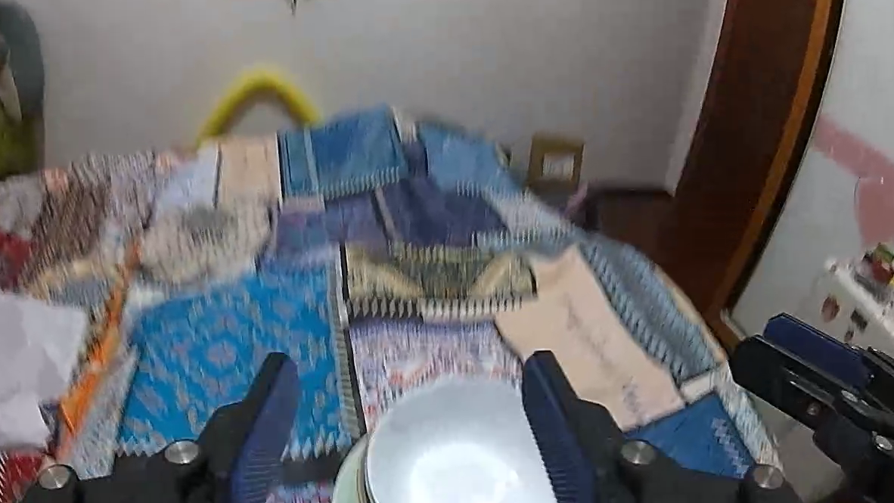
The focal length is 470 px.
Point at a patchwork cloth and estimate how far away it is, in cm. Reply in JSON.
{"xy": [405, 282], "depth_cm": 54.0}
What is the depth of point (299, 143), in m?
0.97
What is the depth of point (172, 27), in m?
1.36
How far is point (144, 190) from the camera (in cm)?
93.6
